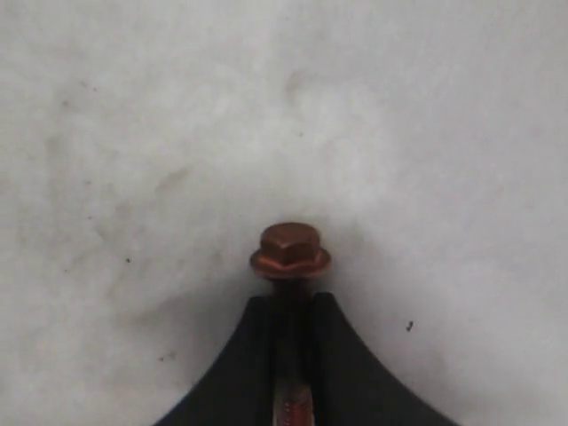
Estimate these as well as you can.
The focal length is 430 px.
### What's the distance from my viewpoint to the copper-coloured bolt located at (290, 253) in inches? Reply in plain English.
That's 3.9 inches.

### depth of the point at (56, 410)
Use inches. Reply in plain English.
Maybe 4.1 inches.

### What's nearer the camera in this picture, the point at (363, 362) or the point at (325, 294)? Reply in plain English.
The point at (363, 362) is nearer.

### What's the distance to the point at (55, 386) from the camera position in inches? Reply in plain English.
4.0 inches or so.

